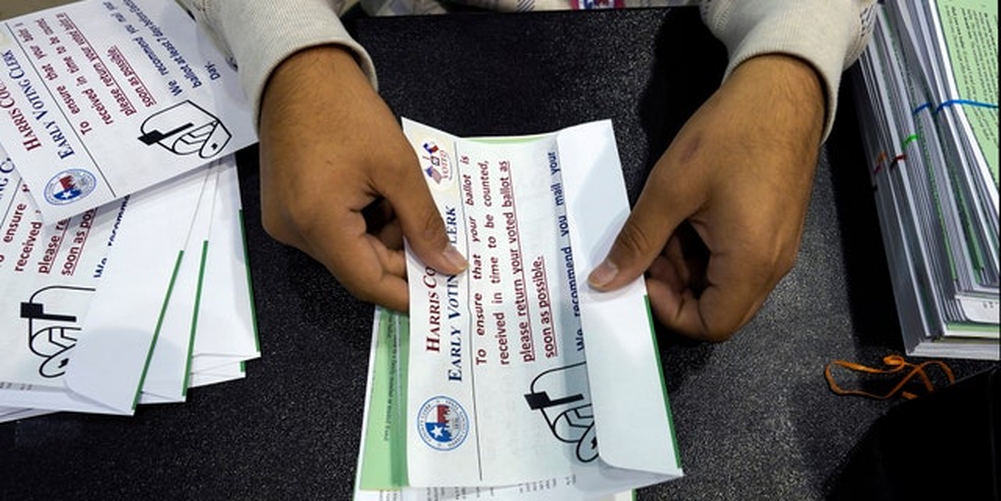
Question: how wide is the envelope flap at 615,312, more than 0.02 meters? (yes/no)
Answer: Yes.

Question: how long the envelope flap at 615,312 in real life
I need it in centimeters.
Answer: Around 21.7 centimeters long.

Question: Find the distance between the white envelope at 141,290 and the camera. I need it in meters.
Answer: About 0.561 meters.

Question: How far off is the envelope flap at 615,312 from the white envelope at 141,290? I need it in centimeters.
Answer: About 31.8 centimeters, straight-line.

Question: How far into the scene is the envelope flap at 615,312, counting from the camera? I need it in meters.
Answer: Its depth is about 0.529 meters.

